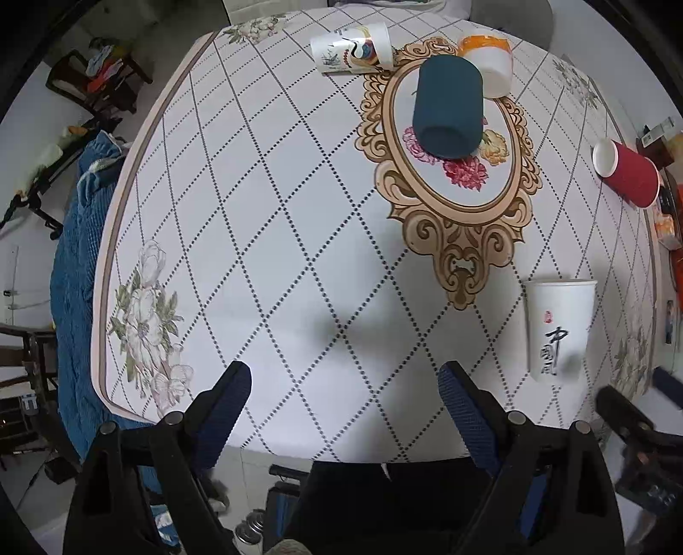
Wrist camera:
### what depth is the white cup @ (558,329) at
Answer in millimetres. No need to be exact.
Approximately 153 mm

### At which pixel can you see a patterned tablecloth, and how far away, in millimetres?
(264,239), 227 mm

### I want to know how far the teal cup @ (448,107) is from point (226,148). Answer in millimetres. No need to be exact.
Approximately 231 mm

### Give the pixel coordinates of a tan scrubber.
I can't spot any tan scrubber.

